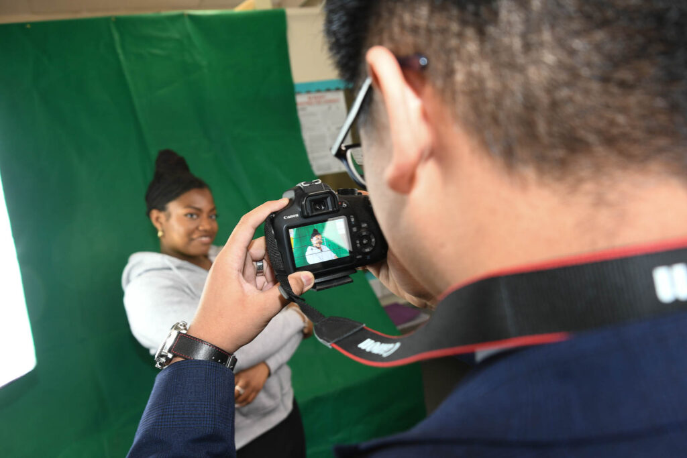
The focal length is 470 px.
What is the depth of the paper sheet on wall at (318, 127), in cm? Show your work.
Edge pixels: (318, 91), (327, 174)
Actual size: about 35.2 cm
Size in the image = sqrt((327 - 318)^2 + (174 - 91)^2) = 83 px
Distance from the camera = focal length * actual size / size in the image = 470 * 35.2 / 83 = 199.3 cm
